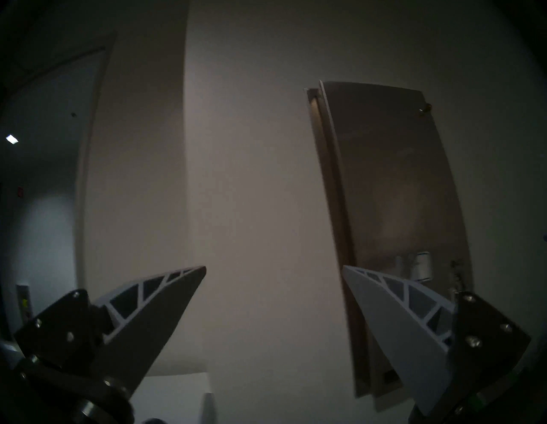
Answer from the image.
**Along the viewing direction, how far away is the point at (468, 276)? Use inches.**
I'd say 15.7 in.

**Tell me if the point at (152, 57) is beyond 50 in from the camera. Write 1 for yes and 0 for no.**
0

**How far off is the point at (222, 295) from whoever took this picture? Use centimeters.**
37.9 cm, roughly.

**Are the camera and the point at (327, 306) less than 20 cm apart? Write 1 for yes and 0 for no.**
0

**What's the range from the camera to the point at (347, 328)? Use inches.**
Maybe 15.6 in.

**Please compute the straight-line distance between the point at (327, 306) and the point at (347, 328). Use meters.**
Looks like 0.063 m.

